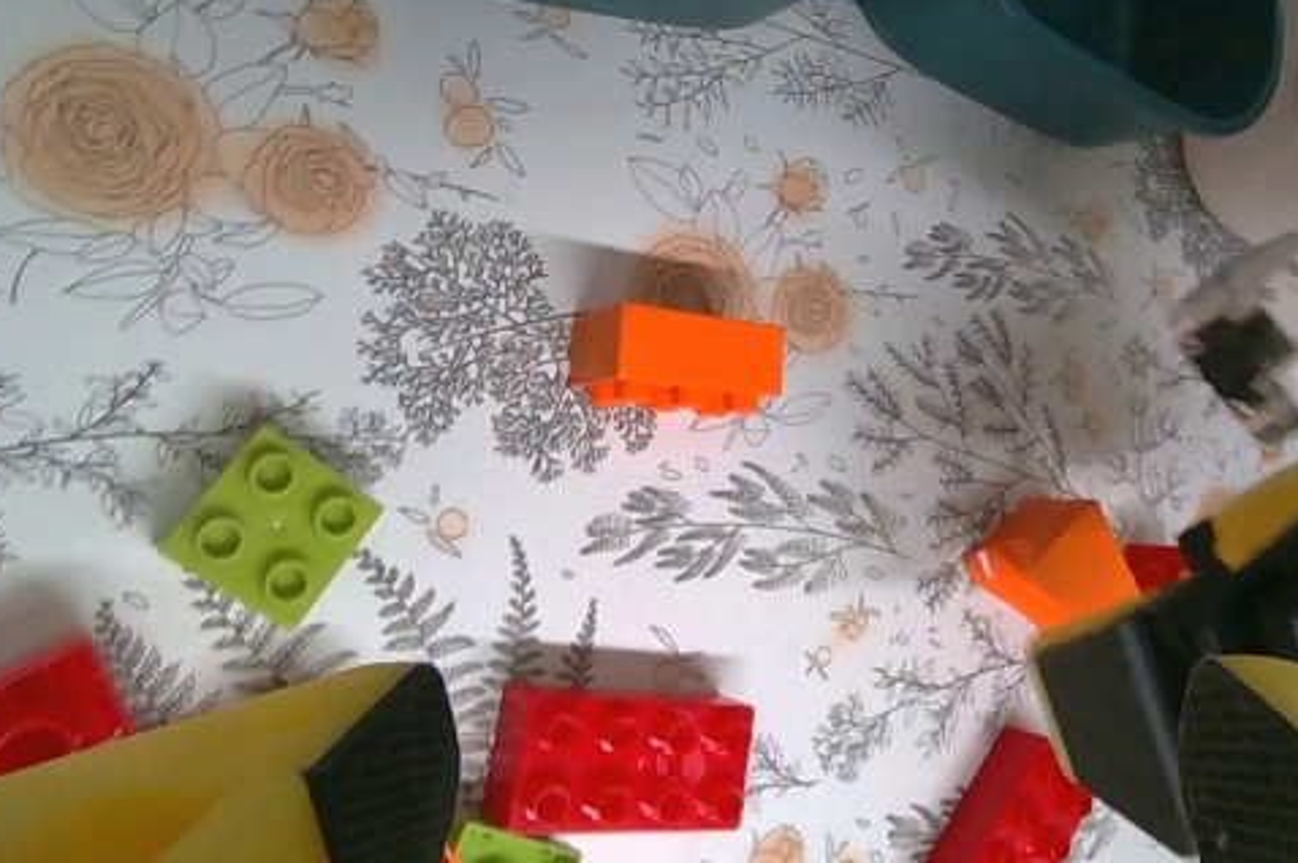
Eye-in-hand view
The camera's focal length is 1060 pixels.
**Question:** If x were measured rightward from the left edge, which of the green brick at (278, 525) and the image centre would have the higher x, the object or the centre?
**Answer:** The centre.

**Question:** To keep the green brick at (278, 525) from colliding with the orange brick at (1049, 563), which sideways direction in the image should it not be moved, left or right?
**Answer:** Right.

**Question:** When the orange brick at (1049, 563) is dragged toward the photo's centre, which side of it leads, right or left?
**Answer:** Left.

